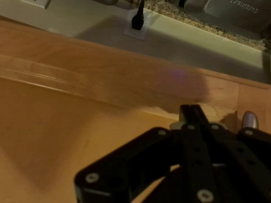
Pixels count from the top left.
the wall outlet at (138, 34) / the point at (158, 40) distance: 2.6 inches
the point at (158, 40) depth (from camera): 26.0 inches
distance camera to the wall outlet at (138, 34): 25.7 inches
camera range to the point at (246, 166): 3.2 inches
